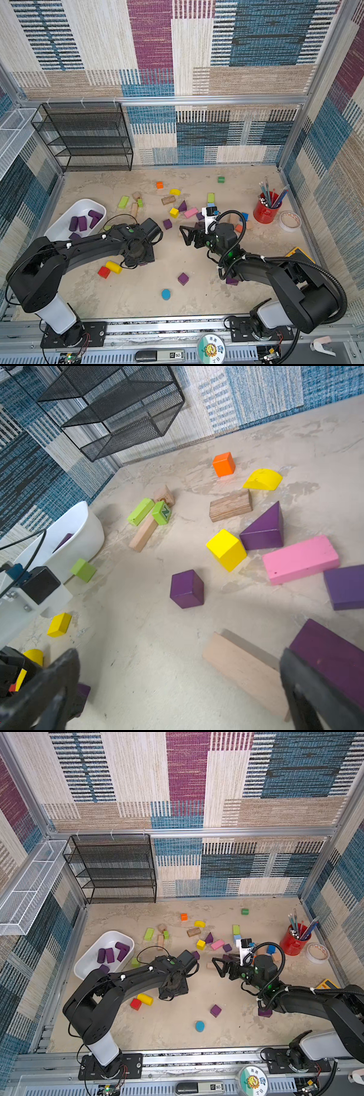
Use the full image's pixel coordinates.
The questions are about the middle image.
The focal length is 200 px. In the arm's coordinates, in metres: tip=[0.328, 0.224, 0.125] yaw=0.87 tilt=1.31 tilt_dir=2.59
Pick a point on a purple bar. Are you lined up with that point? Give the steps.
Purple bar: pixel (349, 669)
Spot straight below the gripper: (252, 709)
Error right in the picture ≈ 0.073 m
Error up in the picture ≈ 0.012 m
Picture right, in the arm's axes = (cos(yaw), sin(yaw)) = (cos(0.87), sin(0.87)) = (0.645, 0.764)
Picture up, in the arm's axes = (-sin(yaw), cos(yaw)) = (-0.764, 0.645)
Move = error right × picture right + error up × picture up = 0.073 × (0.645, 0.764) + 0.012 × (-0.764, 0.645) = (0.038, 0.064) m
Goal = tip + move = (0.328, 0.224) + (0.038, 0.064) = (0.366, 0.288) m
Distance to move = √(0.038² + 0.064²) = 0.074 m
Lined up (within 0.02 m)? 0.074 ≥ 0.02, so no
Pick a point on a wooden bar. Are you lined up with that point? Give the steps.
Wooden bar: pixel (242, 669)
Spot straight below the gripper: (252, 709)
Error right in the picture ≈ 0.002 m
Error up in the picture ≈ 0.023 m
Picture right, in the arm's axes = (cos(yaw), sin(yaw)) = (cos(0.87), sin(0.87)) = (0.645, 0.764)
Picture up, in the arm's axes = (-sin(yaw), cos(yaw)) = (-0.764, 0.645)
Move = error right × picture right + error up × picture up = 0.002 × (0.645, 0.764) + 0.023 × (-0.764, 0.645) = (-0.016, 0.016) m
Goal = tip + move = (0.328, 0.224) + (-0.016, 0.016) = (0.312, 0.240) m
Distance to move = √((-0.016)² + 0.016²) = 0.023 m
Lined up (within 0.02 m)? 0.023 ≥ 0.02, so no
